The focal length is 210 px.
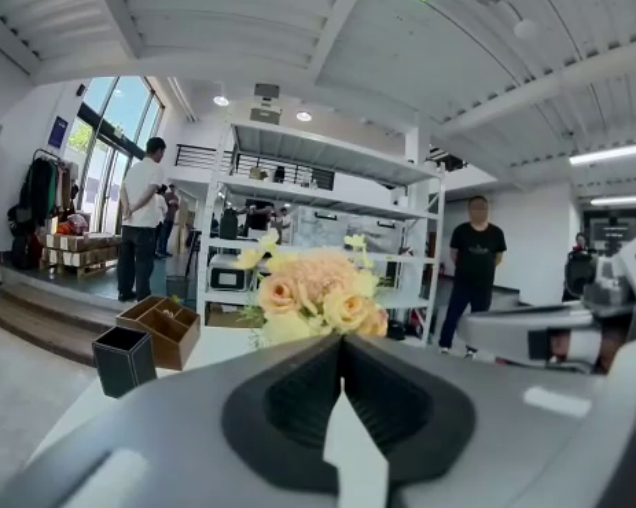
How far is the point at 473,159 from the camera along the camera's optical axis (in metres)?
2.497

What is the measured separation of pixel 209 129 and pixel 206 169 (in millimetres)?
1406

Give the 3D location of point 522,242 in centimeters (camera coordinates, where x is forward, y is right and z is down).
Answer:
(352.9, 473.2, -15.2)

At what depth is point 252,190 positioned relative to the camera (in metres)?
1.439

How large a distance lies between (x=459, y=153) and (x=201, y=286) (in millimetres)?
3499

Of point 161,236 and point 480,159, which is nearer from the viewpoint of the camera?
point 480,159

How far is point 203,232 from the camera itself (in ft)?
3.971

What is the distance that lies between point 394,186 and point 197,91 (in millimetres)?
6551

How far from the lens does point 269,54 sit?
1472 millimetres

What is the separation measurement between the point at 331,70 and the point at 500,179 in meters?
3.522

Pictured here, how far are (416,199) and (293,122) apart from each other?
5.743 metres

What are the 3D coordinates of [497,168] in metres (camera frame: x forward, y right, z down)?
(2.720, 3.204, -1.477)

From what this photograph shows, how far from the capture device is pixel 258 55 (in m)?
1.491

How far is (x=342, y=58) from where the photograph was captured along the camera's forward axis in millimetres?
1464

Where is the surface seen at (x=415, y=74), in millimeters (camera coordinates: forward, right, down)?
(1495, 960, -1794)

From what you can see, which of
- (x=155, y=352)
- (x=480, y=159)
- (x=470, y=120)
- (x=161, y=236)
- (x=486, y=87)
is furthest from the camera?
(x=161, y=236)

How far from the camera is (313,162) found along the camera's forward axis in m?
1.878

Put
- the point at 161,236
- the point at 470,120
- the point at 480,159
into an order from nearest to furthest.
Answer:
the point at 470,120
the point at 480,159
the point at 161,236

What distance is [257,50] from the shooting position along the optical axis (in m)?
1.418

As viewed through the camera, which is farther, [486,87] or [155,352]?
[486,87]

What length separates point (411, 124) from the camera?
6.769 ft

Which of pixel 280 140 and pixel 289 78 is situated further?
pixel 289 78

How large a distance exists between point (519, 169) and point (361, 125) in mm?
5528
